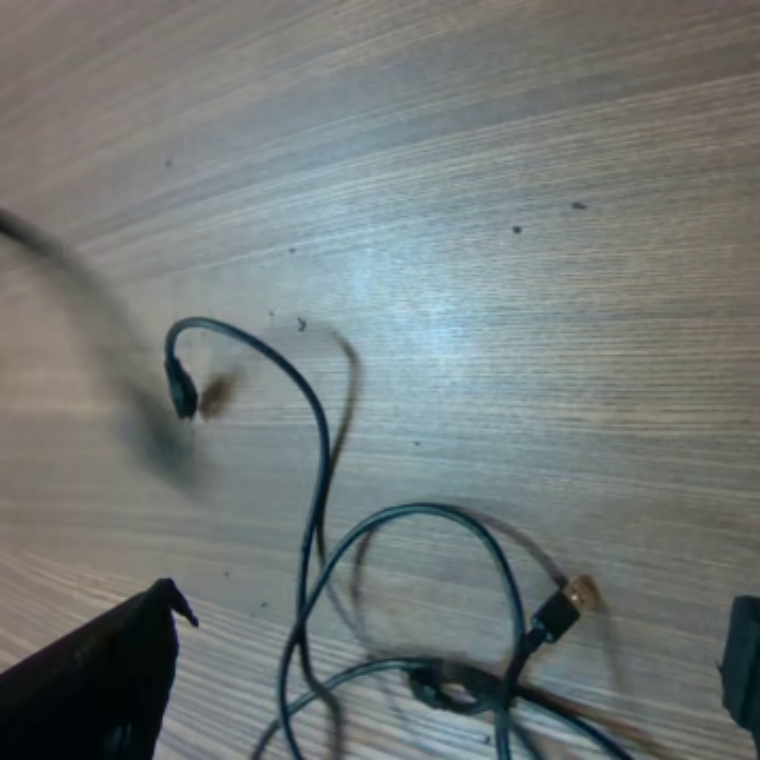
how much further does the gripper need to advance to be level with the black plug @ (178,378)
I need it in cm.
35.4 centimetres
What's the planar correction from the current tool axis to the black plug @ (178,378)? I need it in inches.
7.7 inches left; 4.9 inches down
